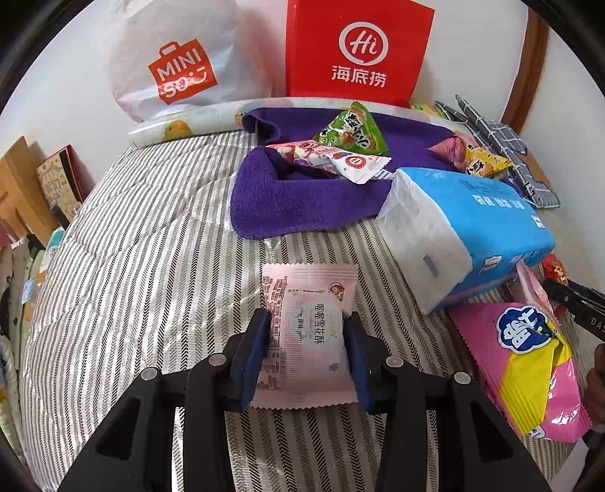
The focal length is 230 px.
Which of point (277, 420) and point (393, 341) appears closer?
point (277, 420)

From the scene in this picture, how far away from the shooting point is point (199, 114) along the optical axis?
258mm

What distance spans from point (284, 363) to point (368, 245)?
0.107 metres

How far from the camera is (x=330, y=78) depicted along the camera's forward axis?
300 mm

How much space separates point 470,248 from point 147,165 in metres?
0.343

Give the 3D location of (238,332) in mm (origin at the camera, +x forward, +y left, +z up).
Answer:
(121, 38, -41)

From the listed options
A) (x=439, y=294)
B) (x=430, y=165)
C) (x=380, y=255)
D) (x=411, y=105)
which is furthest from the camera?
(x=411, y=105)

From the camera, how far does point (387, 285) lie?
5.82 inches

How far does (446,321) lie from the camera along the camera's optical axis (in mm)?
130

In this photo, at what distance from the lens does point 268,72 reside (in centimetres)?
29.7

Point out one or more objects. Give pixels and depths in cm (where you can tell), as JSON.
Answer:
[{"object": "red paper bag", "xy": [359, 53]}, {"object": "pink-yellow bag", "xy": [529, 363]}, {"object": "striped bed", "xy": [132, 265], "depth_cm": 14.1}, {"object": "white-pink packet", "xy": [333, 159], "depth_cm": 15.9}, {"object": "purple towel", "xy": [303, 201], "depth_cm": 15.1}, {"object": "pale pink snack packet", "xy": [308, 333], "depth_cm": 10.1}]

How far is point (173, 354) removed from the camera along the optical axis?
107 millimetres

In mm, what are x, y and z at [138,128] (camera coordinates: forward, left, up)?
(244, 257, 197)

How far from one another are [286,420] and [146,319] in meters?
0.102

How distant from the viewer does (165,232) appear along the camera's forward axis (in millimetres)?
164

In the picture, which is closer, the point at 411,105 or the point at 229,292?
the point at 229,292

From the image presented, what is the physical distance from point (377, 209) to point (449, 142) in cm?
20.9

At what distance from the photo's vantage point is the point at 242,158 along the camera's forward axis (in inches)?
9.59
